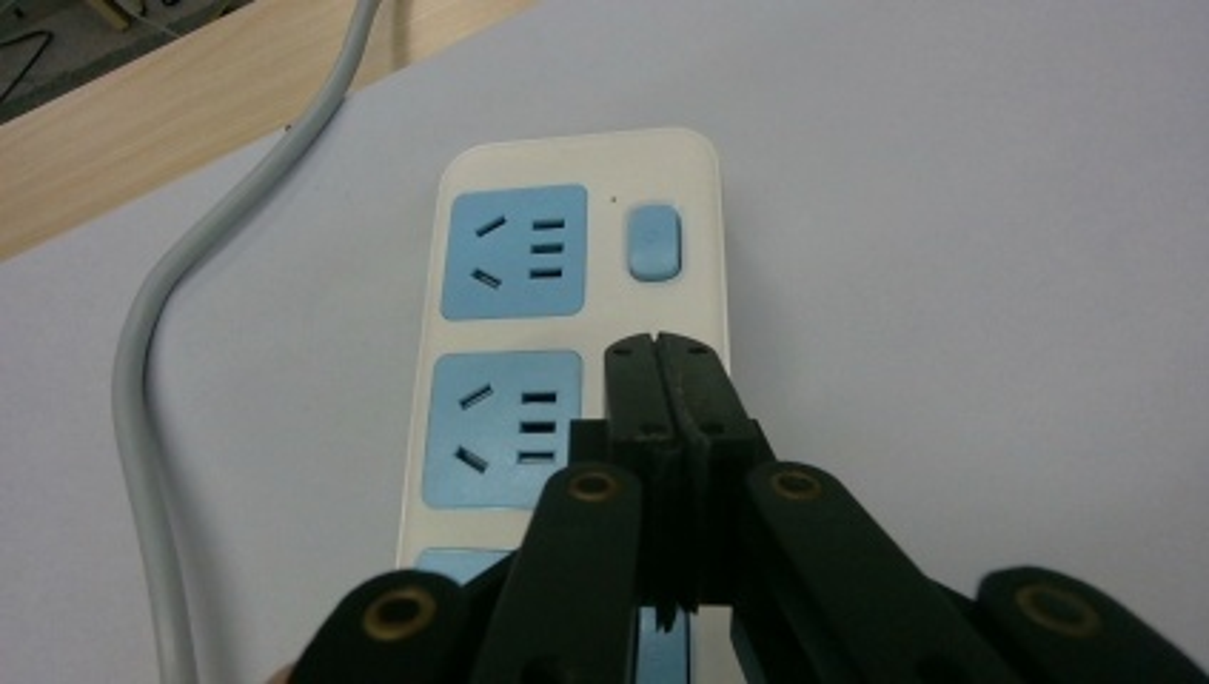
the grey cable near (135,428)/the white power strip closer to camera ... the white power strip
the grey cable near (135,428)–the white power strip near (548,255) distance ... 13.0 cm
